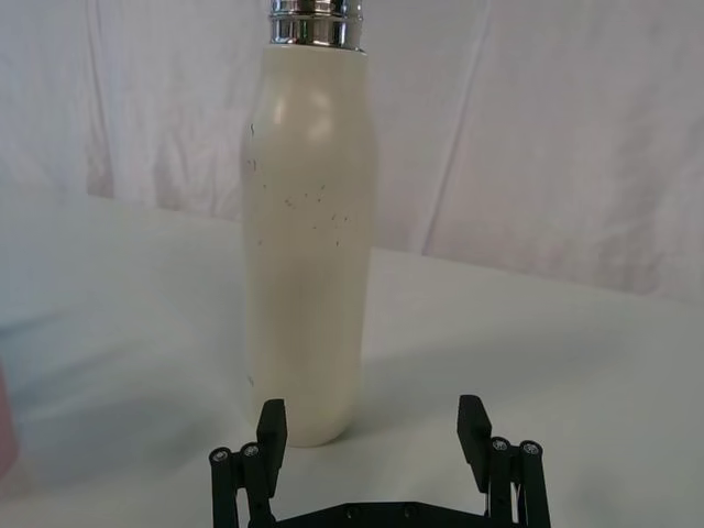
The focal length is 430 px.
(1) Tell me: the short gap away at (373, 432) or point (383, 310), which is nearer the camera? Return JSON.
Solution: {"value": "short gap away at (373, 432)"}
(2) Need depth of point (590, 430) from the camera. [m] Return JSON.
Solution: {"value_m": 0.275}
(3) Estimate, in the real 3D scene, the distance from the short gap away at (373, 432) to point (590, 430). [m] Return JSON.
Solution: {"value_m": 0.140}
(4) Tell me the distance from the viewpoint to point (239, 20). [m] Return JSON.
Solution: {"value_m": 0.552}
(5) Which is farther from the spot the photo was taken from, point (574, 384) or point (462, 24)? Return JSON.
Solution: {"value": "point (462, 24)"}
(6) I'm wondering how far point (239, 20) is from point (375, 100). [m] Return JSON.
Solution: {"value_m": 0.210}
